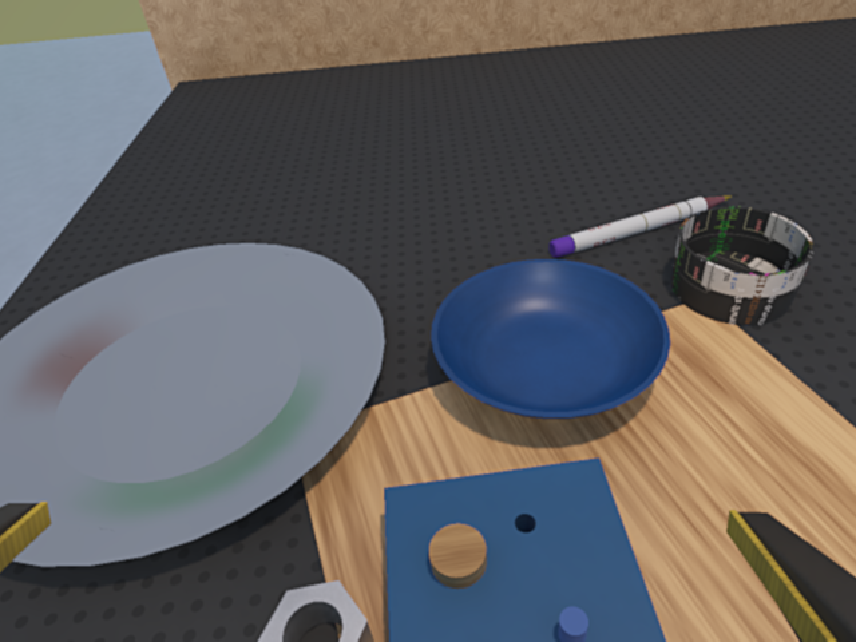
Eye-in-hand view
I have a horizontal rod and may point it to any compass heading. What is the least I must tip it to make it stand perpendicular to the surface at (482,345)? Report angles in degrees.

69

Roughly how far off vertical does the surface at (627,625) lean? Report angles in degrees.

90

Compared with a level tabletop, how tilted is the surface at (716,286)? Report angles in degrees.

89

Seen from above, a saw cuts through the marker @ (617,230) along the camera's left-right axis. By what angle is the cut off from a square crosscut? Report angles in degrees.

75

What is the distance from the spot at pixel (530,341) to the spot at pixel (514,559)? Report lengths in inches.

5

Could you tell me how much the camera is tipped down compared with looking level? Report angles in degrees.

40

